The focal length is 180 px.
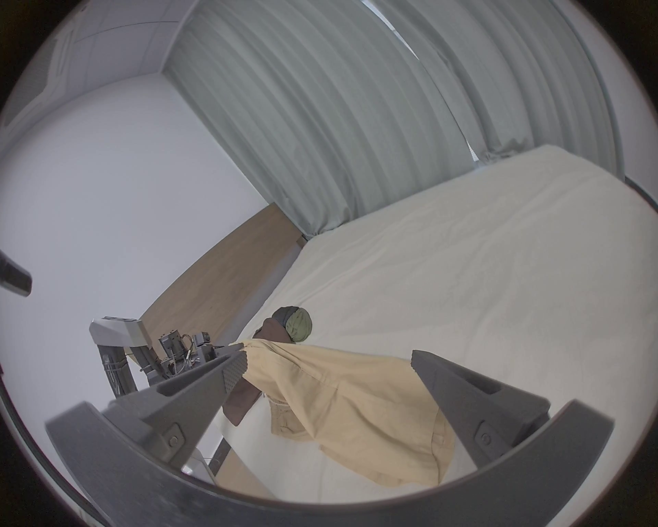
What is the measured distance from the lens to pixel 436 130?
764 mm

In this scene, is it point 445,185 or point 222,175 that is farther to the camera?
point 222,175

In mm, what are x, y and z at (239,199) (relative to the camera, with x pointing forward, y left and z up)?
(1327, 739, 529)

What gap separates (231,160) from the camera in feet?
4.365

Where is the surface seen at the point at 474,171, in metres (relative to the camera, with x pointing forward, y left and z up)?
(0.786, -0.852, 0.540)

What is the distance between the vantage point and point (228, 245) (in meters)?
1.097

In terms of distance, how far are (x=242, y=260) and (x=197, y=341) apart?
0.868 metres

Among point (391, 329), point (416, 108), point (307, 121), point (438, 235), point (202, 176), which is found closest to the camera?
point (391, 329)

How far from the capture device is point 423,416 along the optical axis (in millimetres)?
229

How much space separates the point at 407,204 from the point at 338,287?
66.6 cm

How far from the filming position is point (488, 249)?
403mm

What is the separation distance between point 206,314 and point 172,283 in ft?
0.860

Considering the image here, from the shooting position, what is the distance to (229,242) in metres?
1.105

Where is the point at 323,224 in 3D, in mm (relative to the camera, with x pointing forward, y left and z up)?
(1484, 42, 336)

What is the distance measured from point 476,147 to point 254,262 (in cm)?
161.0

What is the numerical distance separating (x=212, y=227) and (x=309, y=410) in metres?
1.267

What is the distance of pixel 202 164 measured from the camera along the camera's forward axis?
1.125 metres

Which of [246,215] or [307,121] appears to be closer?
[307,121]

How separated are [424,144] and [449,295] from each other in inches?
37.02

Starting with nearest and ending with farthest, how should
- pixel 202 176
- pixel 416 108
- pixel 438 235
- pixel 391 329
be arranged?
pixel 391 329 → pixel 438 235 → pixel 416 108 → pixel 202 176

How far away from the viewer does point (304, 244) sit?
5.329 feet

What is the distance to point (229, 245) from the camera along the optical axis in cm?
110.3

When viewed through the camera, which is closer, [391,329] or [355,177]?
[391,329]
